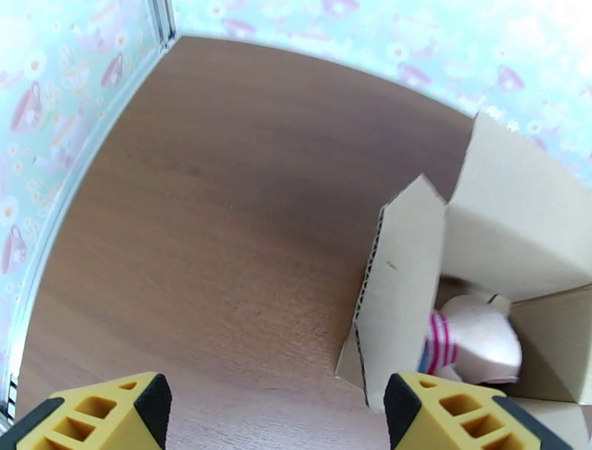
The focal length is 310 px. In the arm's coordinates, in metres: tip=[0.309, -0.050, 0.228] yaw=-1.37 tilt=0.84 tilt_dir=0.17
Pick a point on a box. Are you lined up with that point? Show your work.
Box: at (510, 236)
Where the gripper would land if lowered vertically: (274, 358)
Offset right in the picture ~ 0.171 m
Offset up in the picture ~ 0.075 m
Picture right, in the arm's axes = (cos(yaw), sin(yaw)) = (cos(-1.37), sin(-1.37)) = (0.199, -0.980)
Picture up, in the arm's axes = (-sin(yaw), cos(yaw)) = (0.980, 0.199)
Move = offset right * picture right + offset up * picture up = 0.171 * (0.199, -0.980) + 0.075 * (0.980, 0.199) = (0.108, -0.153) m
Goal = tip + move = (0.309, -0.050) + (0.108, -0.153) = (0.417, -0.203) m
Length of the move = sqrt(0.108**2 + (-0.153)**2) = 0.187 m
Lined up (within 0.02 m)? 0.187 >= 0.02, so no
